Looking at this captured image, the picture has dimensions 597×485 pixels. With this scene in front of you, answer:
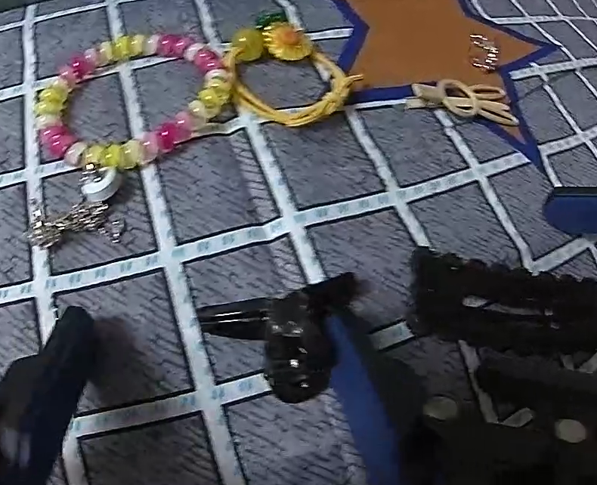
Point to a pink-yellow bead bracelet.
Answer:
(128, 110)

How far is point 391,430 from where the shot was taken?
0.080 metres

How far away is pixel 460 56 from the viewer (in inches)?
7.93

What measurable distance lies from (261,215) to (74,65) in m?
0.094

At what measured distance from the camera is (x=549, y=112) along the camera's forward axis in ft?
0.646

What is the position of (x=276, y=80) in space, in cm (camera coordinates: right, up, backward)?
(-0.7, 6.2, -17.3)

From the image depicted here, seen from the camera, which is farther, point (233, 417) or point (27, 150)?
point (27, 150)

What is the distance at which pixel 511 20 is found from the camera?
0.230 m

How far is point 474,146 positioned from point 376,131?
4.2 centimetres

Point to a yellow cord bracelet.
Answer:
(287, 80)

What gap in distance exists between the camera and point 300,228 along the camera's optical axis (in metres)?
0.144

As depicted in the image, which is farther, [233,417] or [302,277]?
[302,277]

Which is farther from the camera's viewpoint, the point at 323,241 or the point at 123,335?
the point at 323,241

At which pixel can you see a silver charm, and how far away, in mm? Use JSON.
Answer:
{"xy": [75, 220], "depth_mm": 132}

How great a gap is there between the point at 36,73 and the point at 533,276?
20.3cm

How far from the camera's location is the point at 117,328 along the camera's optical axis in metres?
0.120

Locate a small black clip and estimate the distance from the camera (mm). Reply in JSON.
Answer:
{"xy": [291, 337], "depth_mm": 115}

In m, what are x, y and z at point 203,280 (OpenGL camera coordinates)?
(-0.027, -0.011, -0.132)

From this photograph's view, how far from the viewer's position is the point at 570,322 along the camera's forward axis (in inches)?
5.64

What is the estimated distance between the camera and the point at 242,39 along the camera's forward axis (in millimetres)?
169

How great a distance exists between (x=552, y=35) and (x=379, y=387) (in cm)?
24.9
